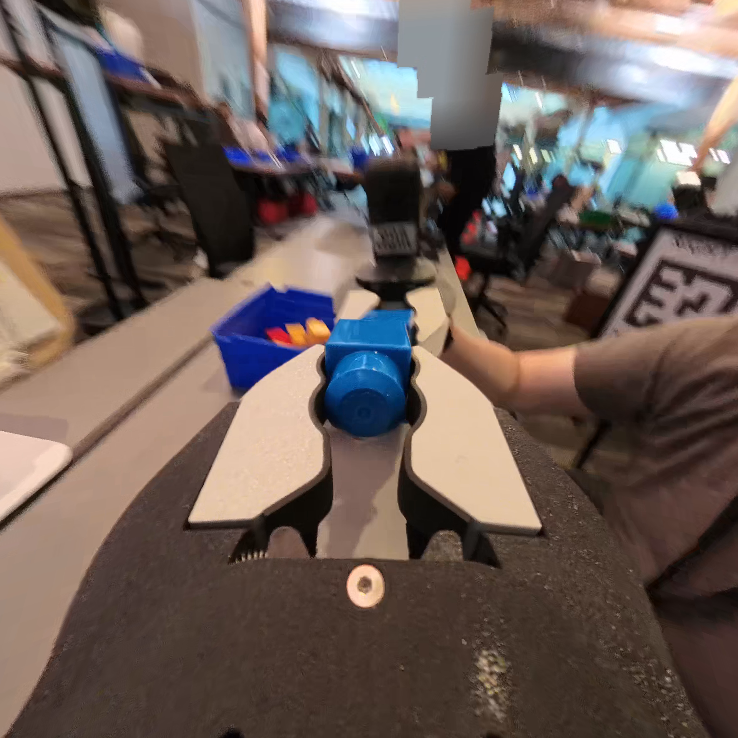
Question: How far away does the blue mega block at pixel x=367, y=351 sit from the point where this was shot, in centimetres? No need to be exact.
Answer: roughly 11 cm

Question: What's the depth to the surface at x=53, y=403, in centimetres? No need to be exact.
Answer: roughly 41 cm

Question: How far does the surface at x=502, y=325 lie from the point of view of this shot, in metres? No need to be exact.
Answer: roughly 2.50 m

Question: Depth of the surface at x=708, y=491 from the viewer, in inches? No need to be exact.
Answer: roughly 12 in

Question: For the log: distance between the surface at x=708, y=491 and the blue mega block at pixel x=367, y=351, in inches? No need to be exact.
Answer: roughly 16 in

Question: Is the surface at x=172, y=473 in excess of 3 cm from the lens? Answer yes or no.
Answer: yes

